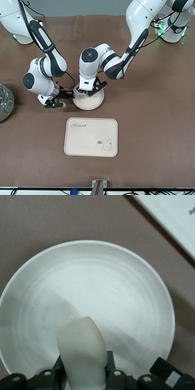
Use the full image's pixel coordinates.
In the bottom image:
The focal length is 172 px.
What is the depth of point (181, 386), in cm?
13.6
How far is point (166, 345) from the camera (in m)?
0.20
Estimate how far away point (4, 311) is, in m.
0.17
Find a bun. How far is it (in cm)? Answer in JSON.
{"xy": [82, 360], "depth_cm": 13.0}
